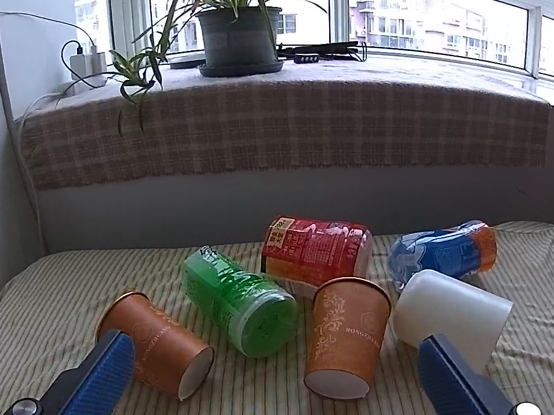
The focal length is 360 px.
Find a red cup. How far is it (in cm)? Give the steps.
Pixel: (317, 249)
Opposite edges: (261, 253), (368, 263)
Size in pixels = sqrt((368 - 261)^2 + (263 - 253)^2) = 107 px
Real size: about 10.0 cm
Depth = focal length * real size / size in pixels = 360 * 10.0 / 107 = 33.6 cm
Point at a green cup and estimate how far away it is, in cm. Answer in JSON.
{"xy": [239, 301], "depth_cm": 28.2}
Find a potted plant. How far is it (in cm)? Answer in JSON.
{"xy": [239, 37], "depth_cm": 49.7}
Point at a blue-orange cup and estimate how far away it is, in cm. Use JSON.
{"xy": [441, 252], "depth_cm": 33.0}
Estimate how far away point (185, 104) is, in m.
0.46
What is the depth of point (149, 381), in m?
0.25
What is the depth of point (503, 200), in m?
0.56
